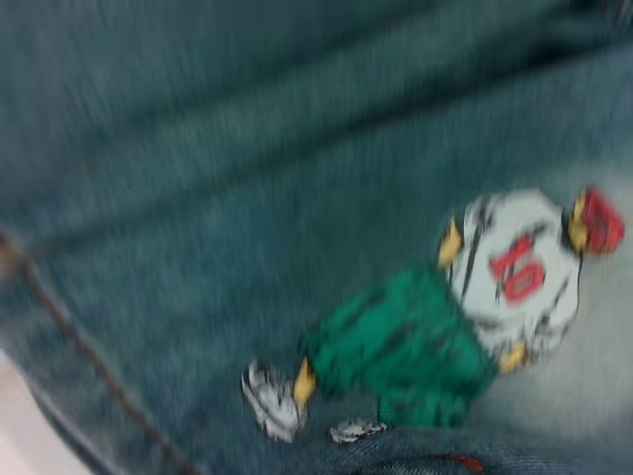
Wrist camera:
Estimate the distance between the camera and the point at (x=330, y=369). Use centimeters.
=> 19.3 centimetres
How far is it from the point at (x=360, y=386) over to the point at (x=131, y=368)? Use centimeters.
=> 7.2 centimetres
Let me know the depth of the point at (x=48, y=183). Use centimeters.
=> 16.3 centimetres
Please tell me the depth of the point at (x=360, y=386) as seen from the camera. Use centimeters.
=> 19.7 centimetres
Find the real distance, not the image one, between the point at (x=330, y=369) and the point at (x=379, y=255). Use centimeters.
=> 4.1 centimetres
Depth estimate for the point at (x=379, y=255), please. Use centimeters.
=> 20.3 centimetres
